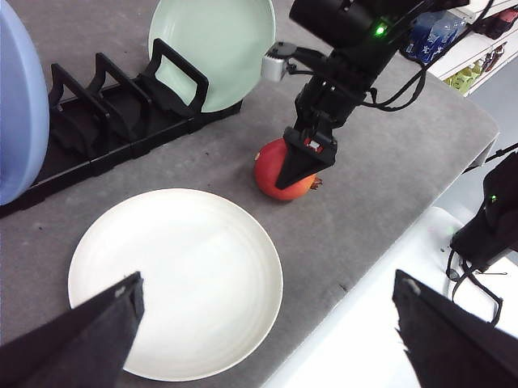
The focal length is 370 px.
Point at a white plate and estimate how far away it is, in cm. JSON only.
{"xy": [207, 262], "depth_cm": 40.3}
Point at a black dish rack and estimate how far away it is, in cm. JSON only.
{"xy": [110, 125], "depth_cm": 40.8}
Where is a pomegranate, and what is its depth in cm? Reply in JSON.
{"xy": [270, 157], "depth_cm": 45.4}
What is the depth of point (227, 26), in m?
0.519
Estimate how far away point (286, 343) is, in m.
0.376
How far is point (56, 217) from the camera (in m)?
0.390
